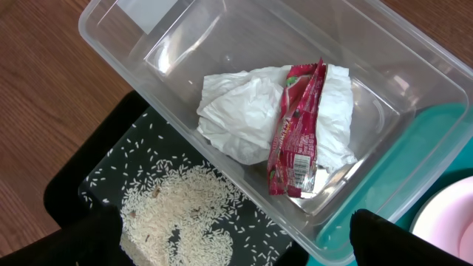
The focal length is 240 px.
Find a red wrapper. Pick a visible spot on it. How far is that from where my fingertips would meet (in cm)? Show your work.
Where the fingertips would meet: pixel (234, 218), depth ~ 9.5 cm
Red wrapper: pixel (295, 125), depth ~ 23.1 cm
Ahead = object depth - fingertip depth = 23.1 - 9.5 = 13.6 cm
Right of the fingertips ~ 5.8 cm
Down from the fingertips ~ -4.1 cm
Total distance = sqrt(ahead**2 + right**2 + down**2) = sqrt(13.6**2 + 5.8**2 + (-4.1)**2) = 15.3 cm
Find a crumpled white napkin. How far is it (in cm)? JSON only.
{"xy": [236, 110], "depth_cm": 23.7}
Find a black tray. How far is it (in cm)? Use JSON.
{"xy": [111, 148], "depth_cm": 31.5}
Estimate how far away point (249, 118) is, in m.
0.239
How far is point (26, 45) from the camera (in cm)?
34.8
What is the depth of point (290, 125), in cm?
22.7
